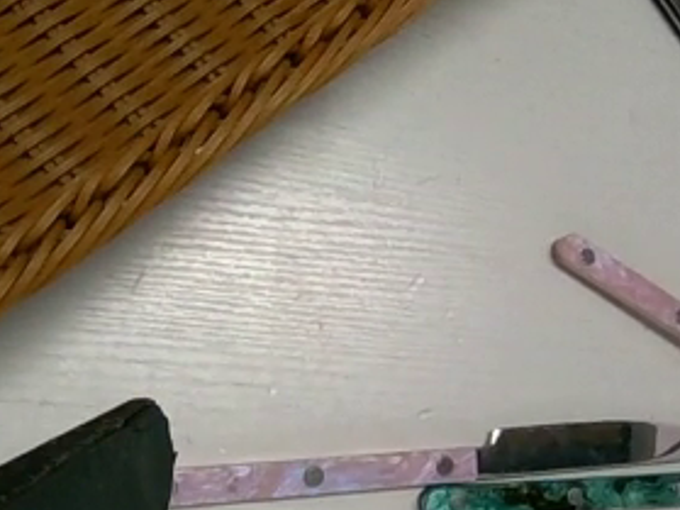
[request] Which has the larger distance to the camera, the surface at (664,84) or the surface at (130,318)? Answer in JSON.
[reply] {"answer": "surface at (664,84)"}
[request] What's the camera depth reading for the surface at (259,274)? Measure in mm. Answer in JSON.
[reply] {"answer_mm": 323}
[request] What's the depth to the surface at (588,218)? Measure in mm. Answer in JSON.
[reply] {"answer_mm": 362}
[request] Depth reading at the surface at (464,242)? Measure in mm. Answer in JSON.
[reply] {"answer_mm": 346}
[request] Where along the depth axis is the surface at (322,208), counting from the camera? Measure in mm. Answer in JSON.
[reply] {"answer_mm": 333}
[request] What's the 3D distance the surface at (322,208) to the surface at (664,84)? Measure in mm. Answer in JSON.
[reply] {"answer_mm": 156}
